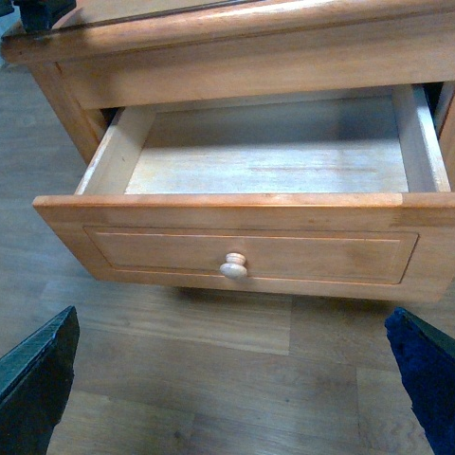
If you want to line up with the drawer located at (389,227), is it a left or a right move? right
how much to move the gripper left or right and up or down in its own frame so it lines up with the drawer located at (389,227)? right 13.8 centimeters; down 7.0 centimeters
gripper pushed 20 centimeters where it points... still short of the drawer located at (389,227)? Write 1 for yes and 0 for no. 0
